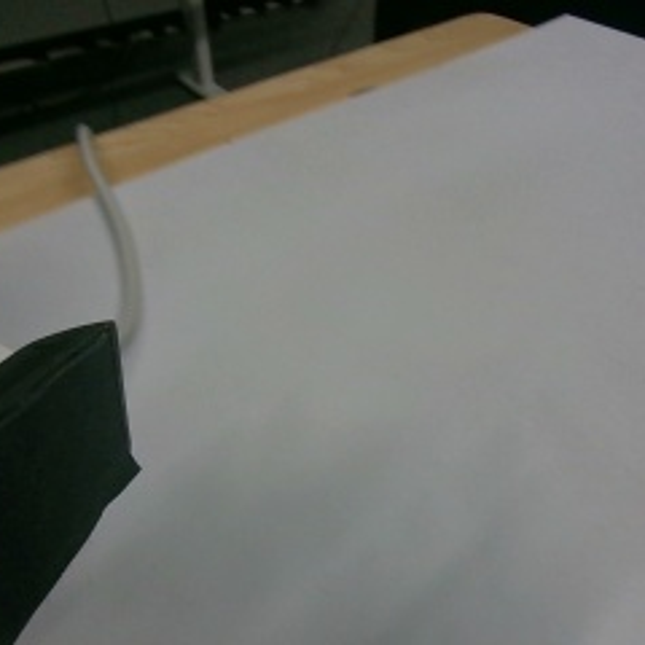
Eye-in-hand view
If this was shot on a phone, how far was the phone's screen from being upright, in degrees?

46°

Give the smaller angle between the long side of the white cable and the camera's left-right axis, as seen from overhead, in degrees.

69°

